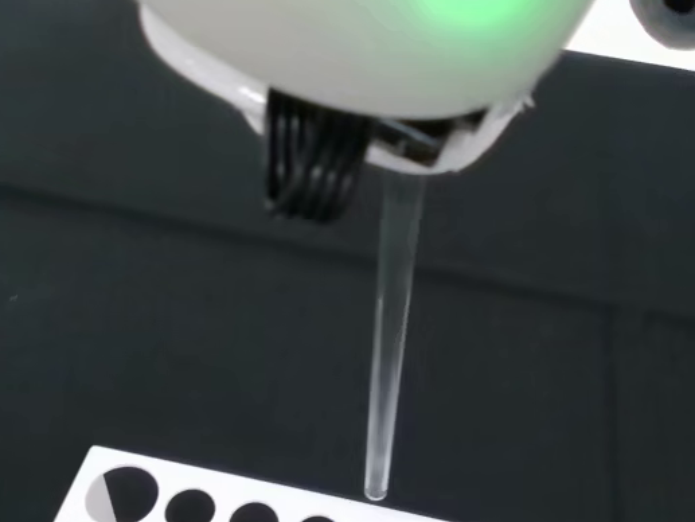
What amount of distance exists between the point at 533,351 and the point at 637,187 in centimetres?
21.5

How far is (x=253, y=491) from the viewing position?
37.4 cm

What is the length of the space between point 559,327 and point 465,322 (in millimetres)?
66

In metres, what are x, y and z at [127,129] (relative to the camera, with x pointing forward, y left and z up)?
(0.690, 0.183, 0.109)

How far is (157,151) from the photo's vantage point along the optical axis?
26.52 inches

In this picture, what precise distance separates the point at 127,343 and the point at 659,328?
36.4cm

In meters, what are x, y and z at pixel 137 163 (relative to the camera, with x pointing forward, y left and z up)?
(0.661, 0.167, 0.078)

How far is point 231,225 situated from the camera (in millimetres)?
619

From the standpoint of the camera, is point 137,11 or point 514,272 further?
point 137,11

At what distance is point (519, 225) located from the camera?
0.644 m

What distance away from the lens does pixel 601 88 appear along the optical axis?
788 mm

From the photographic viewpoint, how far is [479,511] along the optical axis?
46.6 centimetres

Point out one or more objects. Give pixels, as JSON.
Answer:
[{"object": "rod", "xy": [389, 350]}]

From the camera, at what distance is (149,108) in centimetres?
71.4

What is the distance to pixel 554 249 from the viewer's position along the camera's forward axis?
62.7 centimetres

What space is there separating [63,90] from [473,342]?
0.421 metres

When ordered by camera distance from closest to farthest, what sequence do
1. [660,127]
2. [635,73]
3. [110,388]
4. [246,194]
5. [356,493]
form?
[356,493]
[110,388]
[246,194]
[660,127]
[635,73]

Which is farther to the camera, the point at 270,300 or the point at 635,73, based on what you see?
the point at 635,73
